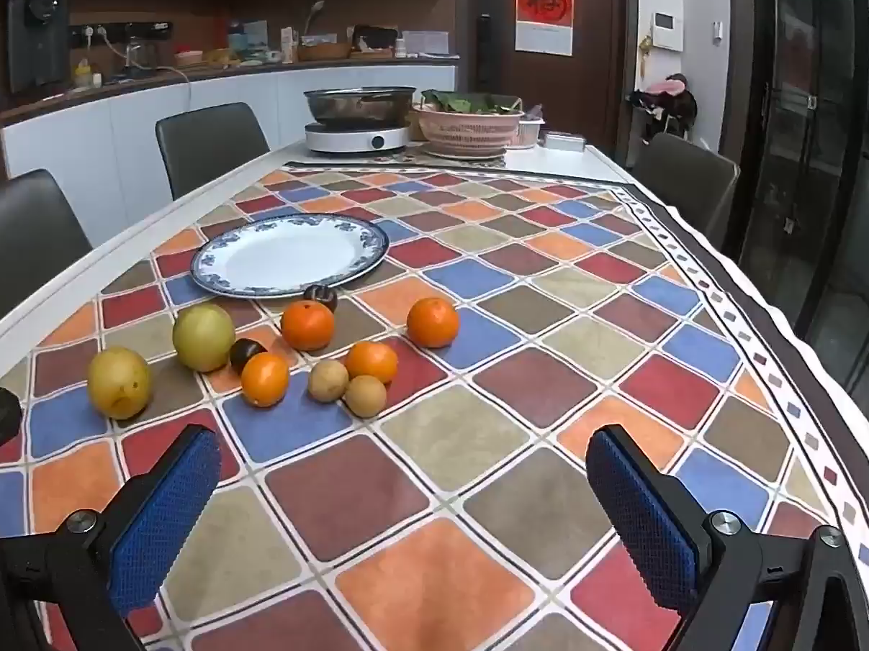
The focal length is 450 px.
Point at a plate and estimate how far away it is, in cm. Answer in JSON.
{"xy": [267, 259], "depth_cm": 46.7}
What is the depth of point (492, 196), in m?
0.68
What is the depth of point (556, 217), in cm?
60.3
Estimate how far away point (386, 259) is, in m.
0.47
